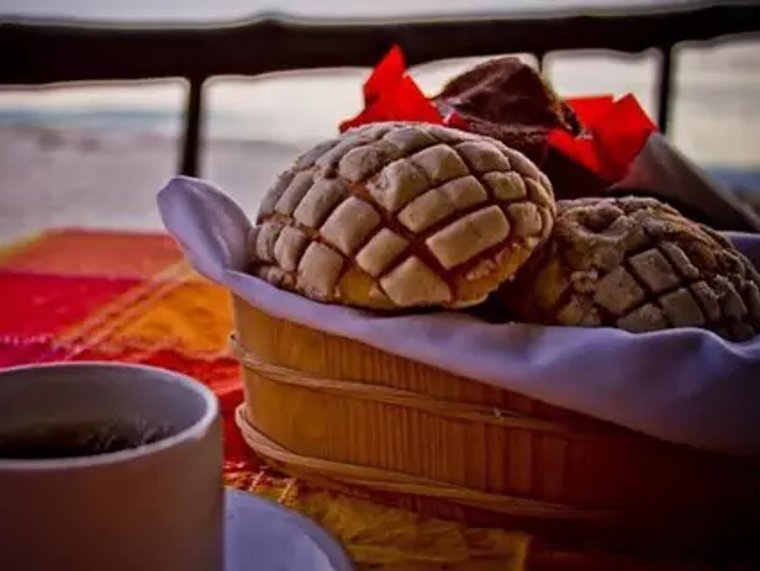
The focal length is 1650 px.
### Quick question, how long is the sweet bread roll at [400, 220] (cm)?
11.6

